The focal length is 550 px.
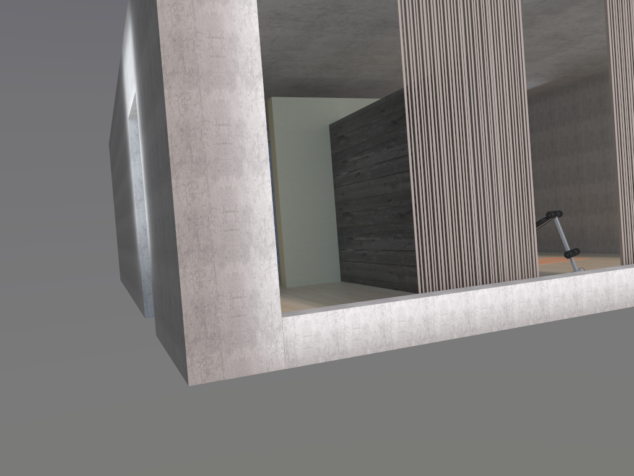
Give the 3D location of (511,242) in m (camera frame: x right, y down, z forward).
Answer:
(1.49, 0.03, 4.21)

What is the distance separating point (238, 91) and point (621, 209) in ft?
11.2

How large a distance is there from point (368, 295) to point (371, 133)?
75.2 inches

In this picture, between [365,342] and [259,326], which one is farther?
[365,342]

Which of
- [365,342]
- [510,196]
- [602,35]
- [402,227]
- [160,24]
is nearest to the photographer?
[160,24]

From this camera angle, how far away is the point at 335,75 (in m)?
7.35

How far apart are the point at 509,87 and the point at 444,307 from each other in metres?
1.81

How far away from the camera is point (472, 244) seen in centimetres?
407

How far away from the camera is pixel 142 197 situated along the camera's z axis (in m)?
5.80

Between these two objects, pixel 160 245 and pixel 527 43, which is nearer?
pixel 160 245

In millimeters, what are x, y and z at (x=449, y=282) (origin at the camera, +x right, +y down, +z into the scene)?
(973, 326, 4040)

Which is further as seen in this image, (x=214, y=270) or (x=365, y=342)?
(x=365, y=342)

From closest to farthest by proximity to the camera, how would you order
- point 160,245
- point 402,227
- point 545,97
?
point 160,245
point 402,227
point 545,97

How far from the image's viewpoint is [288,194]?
7.27 m

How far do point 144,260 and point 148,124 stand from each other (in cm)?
222

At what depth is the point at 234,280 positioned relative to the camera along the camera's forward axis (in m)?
3.18

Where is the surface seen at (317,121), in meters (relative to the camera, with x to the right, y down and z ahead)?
(0.00, -1.58, 7.44)

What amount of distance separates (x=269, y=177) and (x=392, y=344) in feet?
4.42

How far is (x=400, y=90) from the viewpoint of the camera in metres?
5.74

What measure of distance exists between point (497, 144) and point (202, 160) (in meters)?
2.31

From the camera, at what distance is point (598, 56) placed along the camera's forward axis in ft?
24.2

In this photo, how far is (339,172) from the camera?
24.0 ft

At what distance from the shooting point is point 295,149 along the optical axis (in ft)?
24.0
